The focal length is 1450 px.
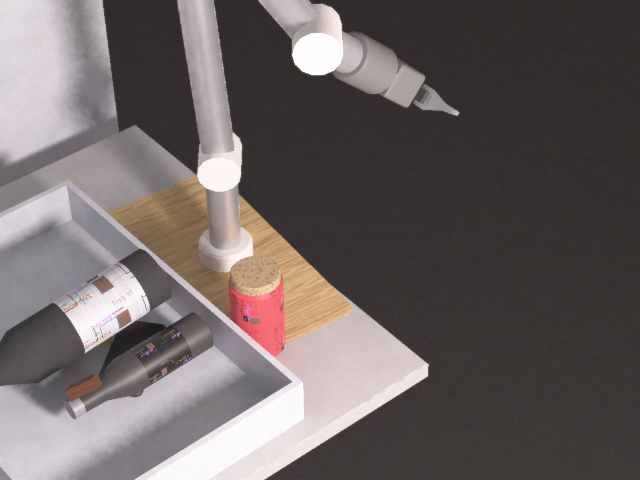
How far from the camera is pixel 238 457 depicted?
6.618 feet

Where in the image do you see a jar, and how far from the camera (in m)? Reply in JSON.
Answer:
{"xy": [258, 301], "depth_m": 2.076}

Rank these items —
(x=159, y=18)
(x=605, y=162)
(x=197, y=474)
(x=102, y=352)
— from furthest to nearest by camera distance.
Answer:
(x=159, y=18), (x=605, y=162), (x=102, y=352), (x=197, y=474)

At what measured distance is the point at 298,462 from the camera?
317.3 centimetres

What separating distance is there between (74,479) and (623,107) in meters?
2.569

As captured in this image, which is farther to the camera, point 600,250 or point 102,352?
point 600,250

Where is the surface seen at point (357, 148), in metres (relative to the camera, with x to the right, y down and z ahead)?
(0.104, -0.253, 4.019)

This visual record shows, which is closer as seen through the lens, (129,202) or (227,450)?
(227,450)

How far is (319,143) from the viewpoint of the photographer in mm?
4039

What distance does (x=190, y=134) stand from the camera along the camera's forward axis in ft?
13.375

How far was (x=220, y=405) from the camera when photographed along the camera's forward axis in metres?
2.094

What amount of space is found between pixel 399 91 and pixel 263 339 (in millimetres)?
416

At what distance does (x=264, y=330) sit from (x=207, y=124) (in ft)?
1.032

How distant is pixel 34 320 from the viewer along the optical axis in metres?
2.083

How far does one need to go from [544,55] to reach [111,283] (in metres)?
2.516

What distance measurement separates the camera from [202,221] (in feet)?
7.903

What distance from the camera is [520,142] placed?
13.227 feet

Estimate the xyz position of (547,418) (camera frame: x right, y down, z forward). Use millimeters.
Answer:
(511, 401, 3261)
